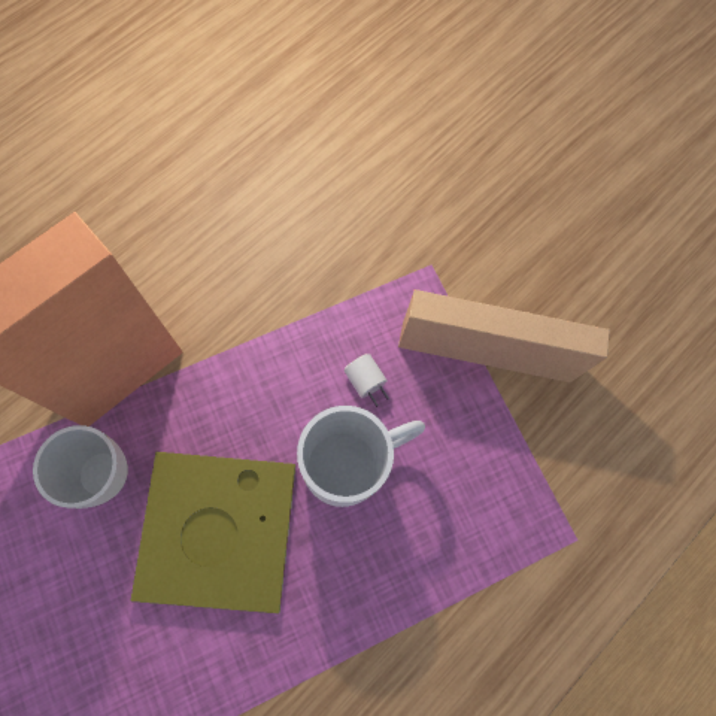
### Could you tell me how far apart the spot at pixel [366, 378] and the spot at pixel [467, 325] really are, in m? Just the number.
0.111

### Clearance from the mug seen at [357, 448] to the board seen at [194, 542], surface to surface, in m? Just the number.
0.007

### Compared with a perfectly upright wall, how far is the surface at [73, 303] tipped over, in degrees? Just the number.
0

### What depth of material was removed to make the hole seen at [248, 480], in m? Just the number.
0.006

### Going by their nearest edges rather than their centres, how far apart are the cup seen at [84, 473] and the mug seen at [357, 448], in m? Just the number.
0.152

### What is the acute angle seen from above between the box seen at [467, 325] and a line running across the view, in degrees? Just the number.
11

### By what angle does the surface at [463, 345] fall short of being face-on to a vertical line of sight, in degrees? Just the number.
90

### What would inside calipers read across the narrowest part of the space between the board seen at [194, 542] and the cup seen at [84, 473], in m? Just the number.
0.021

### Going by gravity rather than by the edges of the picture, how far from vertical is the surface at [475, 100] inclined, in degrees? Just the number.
90

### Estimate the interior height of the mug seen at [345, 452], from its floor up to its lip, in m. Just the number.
0.101

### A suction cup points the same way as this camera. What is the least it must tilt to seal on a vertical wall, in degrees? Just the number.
74

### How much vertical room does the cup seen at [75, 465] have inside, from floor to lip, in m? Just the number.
0.067

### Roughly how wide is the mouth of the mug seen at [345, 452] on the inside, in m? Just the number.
0.069

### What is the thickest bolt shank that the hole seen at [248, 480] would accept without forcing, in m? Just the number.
0.020

